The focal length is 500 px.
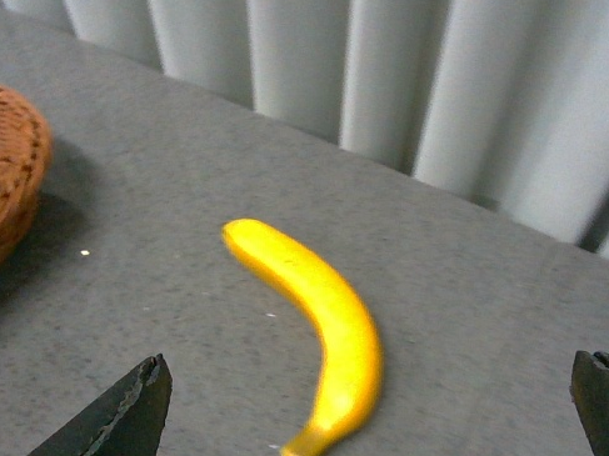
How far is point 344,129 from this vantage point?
48.3 cm

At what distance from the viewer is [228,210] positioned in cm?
43.3

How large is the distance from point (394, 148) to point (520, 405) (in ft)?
0.86

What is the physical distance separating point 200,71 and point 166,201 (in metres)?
0.20

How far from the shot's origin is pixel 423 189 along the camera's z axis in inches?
17.98

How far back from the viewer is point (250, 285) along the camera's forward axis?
37.4 centimetres

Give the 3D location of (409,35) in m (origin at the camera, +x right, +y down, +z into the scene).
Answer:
(0.086, -0.157, 0.411)

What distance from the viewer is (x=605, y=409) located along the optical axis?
0.285 feet

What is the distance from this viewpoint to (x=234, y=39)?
53.4cm

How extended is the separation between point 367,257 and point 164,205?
182 millimetres

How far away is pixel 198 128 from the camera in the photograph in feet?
1.71

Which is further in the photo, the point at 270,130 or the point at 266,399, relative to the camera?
the point at 270,130

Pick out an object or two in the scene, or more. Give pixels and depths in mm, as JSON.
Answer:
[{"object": "banana", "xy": [323, 324], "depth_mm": 313}]

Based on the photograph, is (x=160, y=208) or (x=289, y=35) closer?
(x=160, y=208)

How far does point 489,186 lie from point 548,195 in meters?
0.06

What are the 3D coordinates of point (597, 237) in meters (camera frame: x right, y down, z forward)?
(0.243, 0.008, 0.405)

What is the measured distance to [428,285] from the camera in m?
0.38

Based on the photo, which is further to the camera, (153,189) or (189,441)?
(153,189)
